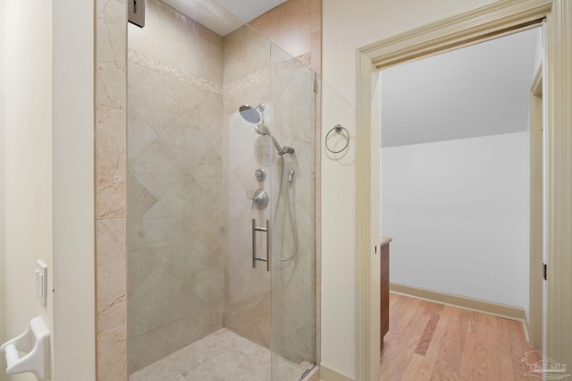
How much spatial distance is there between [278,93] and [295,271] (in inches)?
45.1

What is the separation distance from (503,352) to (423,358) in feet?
2.23

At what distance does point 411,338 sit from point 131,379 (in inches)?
87.9

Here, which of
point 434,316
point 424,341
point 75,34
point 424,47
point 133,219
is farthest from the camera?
point 434,316

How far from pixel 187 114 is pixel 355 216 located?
3.59ft

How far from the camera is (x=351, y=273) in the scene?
1.60 metres

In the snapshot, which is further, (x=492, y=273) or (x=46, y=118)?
(x=492, y=273)

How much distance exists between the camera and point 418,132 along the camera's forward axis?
9.84ft

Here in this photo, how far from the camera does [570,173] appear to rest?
3.35ft

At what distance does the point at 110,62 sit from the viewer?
0.78 metres

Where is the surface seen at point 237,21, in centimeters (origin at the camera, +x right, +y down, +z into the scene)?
(-27, -95, 146)

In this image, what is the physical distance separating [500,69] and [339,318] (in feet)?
7.41

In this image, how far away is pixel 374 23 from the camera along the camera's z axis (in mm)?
1497

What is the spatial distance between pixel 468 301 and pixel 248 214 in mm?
2769

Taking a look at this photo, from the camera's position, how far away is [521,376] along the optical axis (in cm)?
184

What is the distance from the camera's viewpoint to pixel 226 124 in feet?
4.79

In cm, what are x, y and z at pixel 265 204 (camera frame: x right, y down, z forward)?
(-12, 8, 159)

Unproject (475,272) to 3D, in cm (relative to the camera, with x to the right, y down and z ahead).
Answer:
(207, 89, 284)

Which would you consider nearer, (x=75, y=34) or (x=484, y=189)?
(x=75, y=34)

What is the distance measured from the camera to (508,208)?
2.64 m

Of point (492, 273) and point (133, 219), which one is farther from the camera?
point (492, 273)

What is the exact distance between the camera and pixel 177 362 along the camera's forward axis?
1382 mm

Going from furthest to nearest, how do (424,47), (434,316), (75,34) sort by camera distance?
(434,316) > (424,47) > (75,34)
